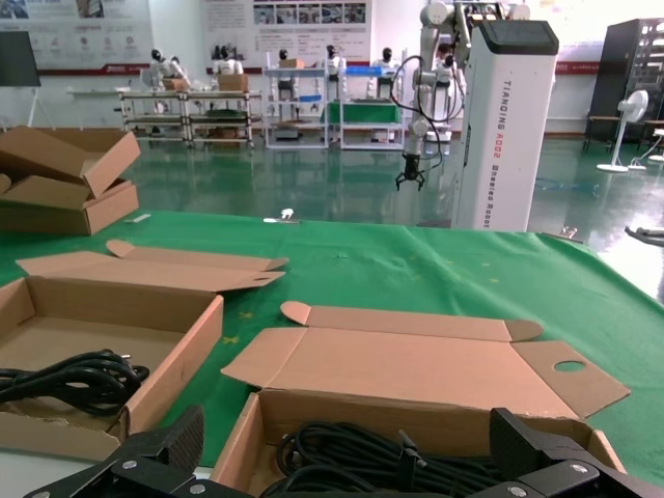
- What depth would a depth sensor at the camera report for the surface at x=515, y=284? Spell it out.
- Sixty centimetres
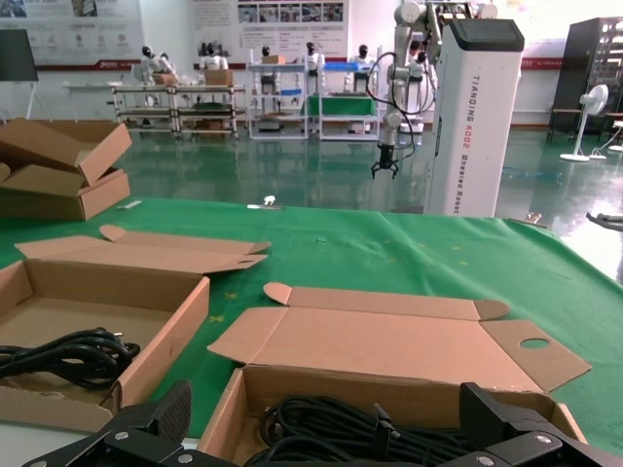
- What depth would a depth sensor at the camera report for the surface at x=465, y=153? Spell it out.
- One hundred forty-nine centimetres
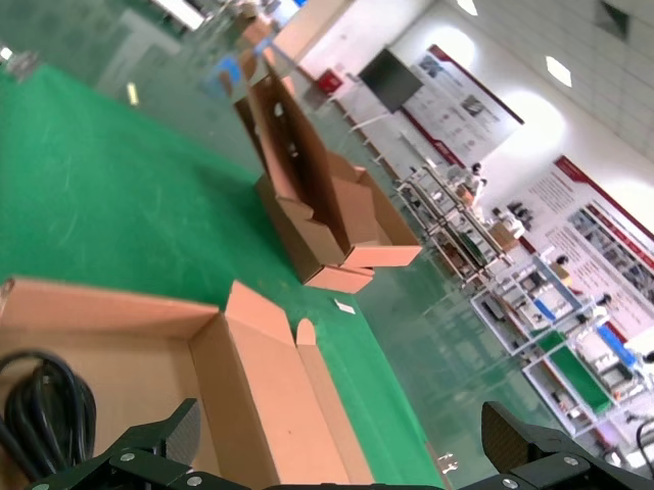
- What depth would a depth sensor at the camera report for the surface at x=94, y=371? Spell it out.
- Thirty-one centimetres
